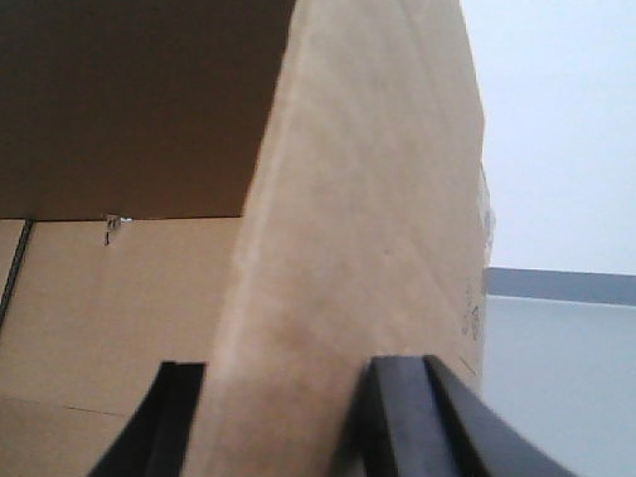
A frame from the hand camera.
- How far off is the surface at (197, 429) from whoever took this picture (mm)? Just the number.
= 77
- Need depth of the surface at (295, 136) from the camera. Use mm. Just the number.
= 92
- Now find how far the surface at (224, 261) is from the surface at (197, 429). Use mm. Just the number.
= 343
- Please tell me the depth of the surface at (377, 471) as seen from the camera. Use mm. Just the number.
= 95
